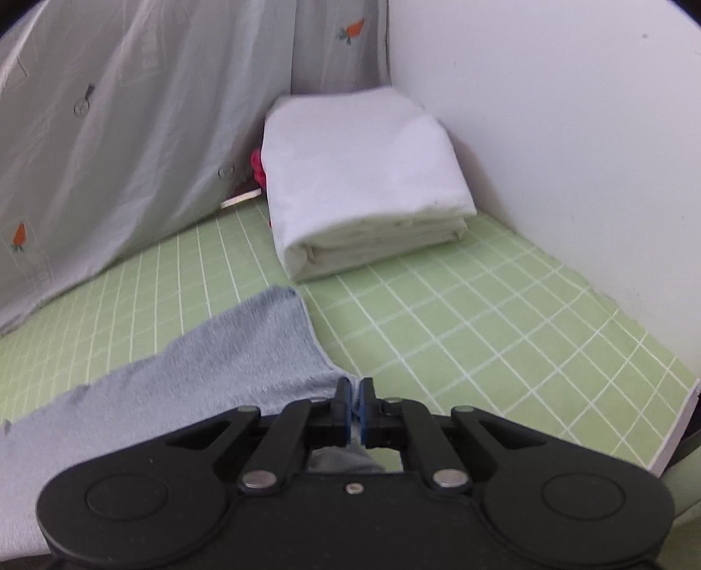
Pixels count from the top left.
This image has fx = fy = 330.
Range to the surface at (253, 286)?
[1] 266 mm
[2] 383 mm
2

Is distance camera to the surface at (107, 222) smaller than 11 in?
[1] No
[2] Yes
1

